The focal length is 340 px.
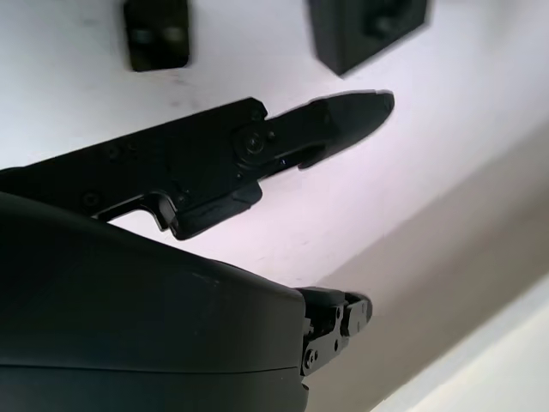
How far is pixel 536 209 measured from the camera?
110.8cm

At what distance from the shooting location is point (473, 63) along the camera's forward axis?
1.460 ft

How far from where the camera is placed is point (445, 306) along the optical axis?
102.3cm

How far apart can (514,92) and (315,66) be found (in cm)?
49.4

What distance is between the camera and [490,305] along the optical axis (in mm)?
1002

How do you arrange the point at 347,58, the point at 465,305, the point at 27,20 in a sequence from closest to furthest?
the point at 27,20 → the point at 347,58 → the point at 465,305

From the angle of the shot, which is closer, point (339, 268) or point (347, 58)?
point (347, 58)

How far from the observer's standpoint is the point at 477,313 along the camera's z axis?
0.998 m

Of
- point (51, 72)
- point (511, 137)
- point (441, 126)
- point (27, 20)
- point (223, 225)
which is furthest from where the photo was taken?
point (511, 137)

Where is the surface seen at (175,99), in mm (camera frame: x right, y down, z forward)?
(-79, -79, 249)

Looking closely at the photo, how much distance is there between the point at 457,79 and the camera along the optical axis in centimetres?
45.4

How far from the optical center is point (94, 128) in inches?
9.09

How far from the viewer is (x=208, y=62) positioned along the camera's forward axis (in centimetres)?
24.1

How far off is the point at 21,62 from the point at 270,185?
25.8 cm

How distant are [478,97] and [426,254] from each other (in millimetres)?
683

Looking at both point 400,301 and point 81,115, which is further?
point 400,301

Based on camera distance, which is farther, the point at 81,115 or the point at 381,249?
the point at 381,249

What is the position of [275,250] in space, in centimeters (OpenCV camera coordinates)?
(-1.0, 7.0, 54.2)

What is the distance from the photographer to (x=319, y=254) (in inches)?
26.66

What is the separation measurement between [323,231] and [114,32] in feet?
1.518

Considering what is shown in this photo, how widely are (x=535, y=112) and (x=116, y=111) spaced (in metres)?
0.873

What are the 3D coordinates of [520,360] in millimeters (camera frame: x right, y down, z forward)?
(608, 391, 851)

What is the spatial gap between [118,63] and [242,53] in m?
0.087
